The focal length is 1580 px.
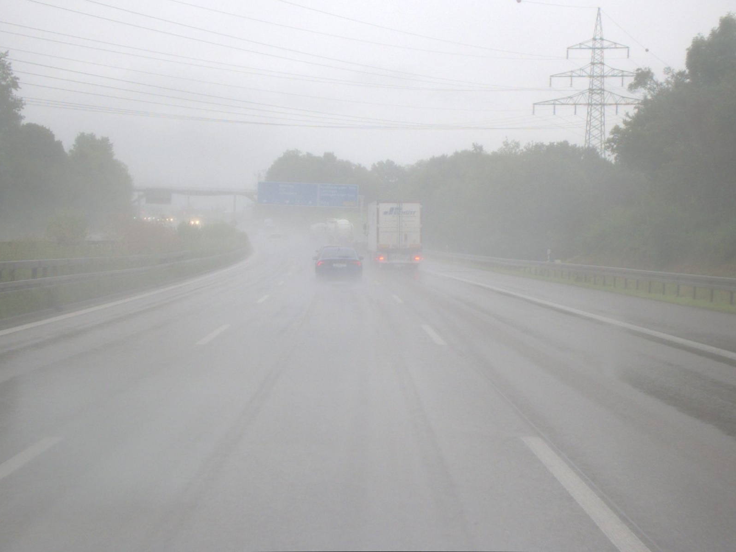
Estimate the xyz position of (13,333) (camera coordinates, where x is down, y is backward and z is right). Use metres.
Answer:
(0.97, -26.52, -5.96)

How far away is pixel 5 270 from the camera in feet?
107

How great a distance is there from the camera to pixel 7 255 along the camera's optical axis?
35.6 m

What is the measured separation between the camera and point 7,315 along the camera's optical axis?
3080 centimetres

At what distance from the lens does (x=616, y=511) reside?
8.90m

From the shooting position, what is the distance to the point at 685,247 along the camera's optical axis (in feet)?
214

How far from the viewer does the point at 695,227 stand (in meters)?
65.2

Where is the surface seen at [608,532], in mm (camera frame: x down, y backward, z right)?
(1356, -8375, 1280)

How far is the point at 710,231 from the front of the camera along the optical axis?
64.5 meters

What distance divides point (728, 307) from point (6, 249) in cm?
1681

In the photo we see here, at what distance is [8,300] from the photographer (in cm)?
3099

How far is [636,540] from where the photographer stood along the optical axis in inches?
320

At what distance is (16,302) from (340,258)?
1024 inches

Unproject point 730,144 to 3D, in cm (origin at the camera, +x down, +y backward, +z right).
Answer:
(-542, -6516, 1502)

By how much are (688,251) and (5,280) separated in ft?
128

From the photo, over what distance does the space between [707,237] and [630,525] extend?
57.0 meters

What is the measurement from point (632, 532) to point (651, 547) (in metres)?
0.56

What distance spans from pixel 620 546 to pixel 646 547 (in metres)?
0.14
